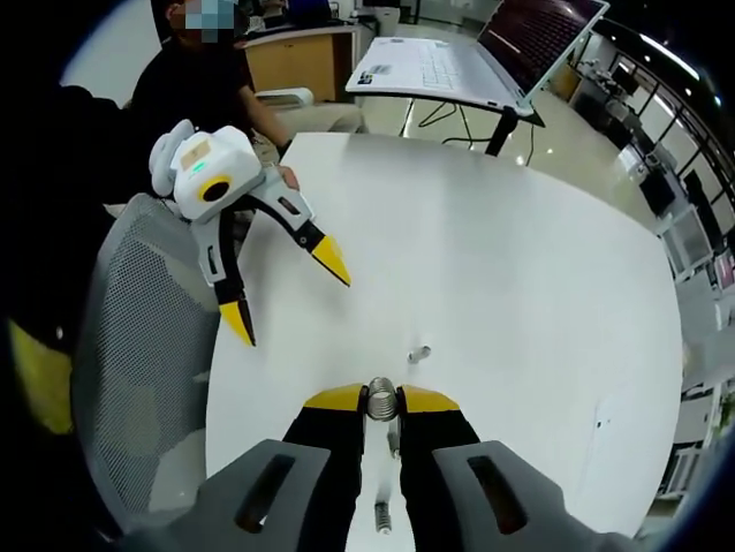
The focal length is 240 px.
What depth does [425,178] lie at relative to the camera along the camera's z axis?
0.36 m

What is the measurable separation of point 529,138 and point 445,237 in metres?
2.27

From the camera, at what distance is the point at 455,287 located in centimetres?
29.1

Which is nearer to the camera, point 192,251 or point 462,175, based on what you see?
point 192,251

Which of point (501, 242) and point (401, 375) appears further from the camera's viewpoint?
point (501, 242)

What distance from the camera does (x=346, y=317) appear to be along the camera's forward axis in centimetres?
27.7

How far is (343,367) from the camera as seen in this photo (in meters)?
0.26

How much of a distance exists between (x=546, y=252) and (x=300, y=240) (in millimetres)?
361

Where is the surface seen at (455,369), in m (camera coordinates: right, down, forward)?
(0.101, 0.107, 0.253)

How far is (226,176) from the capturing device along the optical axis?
0.14m

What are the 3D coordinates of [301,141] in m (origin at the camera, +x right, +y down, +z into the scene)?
(-0.128, -0.256, 0.402)

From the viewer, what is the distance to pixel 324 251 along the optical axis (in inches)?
8.58

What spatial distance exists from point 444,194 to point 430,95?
15.5 centimetres

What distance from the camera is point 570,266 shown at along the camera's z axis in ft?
1.00

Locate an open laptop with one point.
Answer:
(483, 51)

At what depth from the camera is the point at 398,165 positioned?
372 mm

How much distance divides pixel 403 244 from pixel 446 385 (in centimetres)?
18.3

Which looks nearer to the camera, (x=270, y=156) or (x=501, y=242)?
(x=501, y=242)
